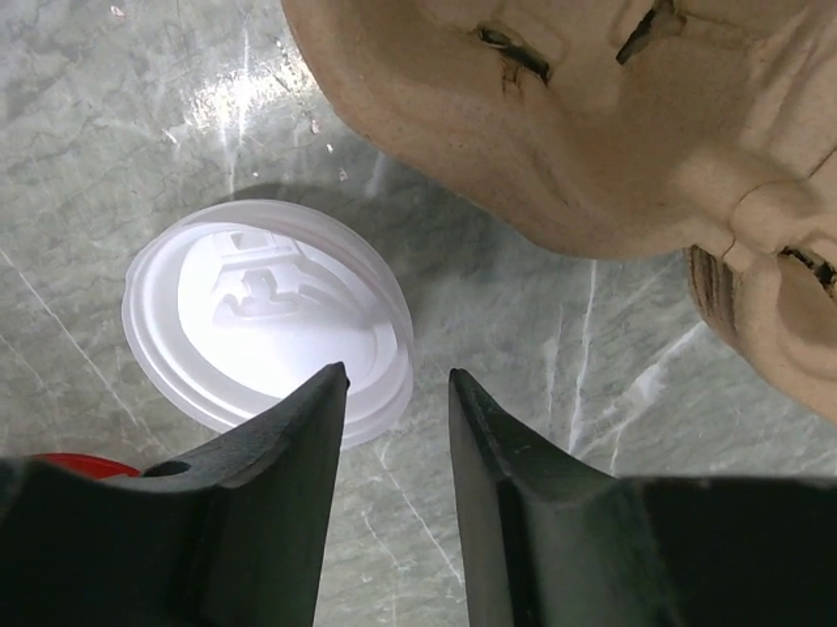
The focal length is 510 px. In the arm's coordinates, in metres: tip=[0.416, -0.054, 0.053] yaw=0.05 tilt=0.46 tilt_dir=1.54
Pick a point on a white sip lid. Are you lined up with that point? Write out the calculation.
White sip lid: at (256, 293)
Going straight down, the gripper lands at: (396, 346)
Gap right in the image ≈ -0.045 m
Gap up in the image ≈ 0.016 m
Image right, in the arm's axes = (cos(yaw), sin(yaw)) = (cos(0.05), sin(0.05)) = (0.999, 0.050)
Image up, in the arm's axes = (-sin(yaw), cos(yaw)) = (-0.050, 0.999)
Move = gap right × image right + gap up × image up = -0.045 × (0.999, 0.050) + 0.016 × (-0.050, 0.999) = (-0.046, 0.014) m
Target = tip + move = (0.416, -0.054) + (-0.046, 0.014) = (0.370, -0.040) m
Distance to move = √((-0.046)² + 0.014²) = 0.048 m
Lined up (within 0.02 m)? 0.048 ≥ 0.02, so no
